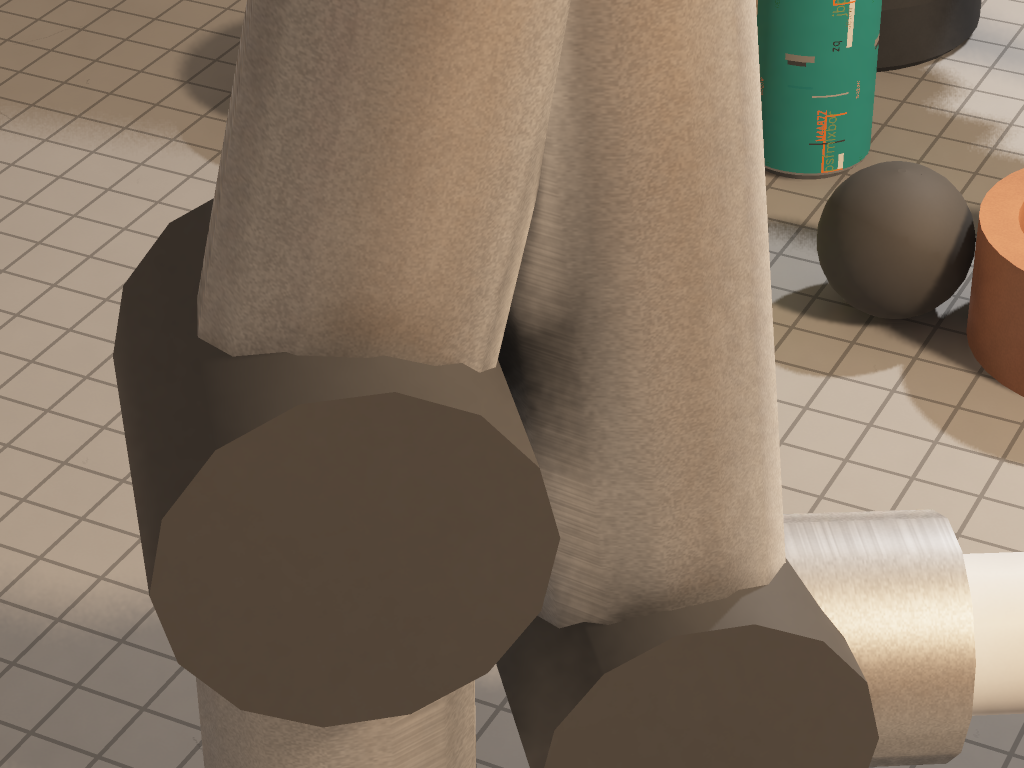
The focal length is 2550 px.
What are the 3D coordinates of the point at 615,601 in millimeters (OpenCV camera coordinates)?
(23, 49, 575)

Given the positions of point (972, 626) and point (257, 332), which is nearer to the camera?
point (257, 332)

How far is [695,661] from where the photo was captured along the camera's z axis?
572 millimetres

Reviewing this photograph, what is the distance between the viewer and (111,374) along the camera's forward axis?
0.900 meters

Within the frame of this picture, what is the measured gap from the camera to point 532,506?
50.3 centimetres

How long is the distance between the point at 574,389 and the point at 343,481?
0.218 feet

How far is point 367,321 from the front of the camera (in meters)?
0.488

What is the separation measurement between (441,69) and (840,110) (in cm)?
55.6

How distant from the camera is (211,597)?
1.637 ft

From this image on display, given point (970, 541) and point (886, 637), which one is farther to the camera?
point (970, 541)

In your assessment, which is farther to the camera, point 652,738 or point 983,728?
point 983,728

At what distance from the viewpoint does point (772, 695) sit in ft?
1.912

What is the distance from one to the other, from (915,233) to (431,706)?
0.395 m

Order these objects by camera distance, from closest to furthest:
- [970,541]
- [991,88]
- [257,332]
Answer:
[257,332], [970,541], [991,88]

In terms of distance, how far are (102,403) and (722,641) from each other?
0.370 meters

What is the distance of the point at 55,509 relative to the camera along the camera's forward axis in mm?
833

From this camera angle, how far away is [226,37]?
112.8cm

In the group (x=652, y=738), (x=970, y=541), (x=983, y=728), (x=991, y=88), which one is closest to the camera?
(x=652, y=738)

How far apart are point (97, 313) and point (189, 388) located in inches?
17.35

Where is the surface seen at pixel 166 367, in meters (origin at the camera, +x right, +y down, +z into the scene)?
(-0.070, -0.003, 0.518)

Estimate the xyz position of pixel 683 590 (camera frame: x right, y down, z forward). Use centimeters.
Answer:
(3.8, 4.6, 57.2)

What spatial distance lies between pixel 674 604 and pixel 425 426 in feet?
0.359

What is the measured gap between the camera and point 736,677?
0.578m
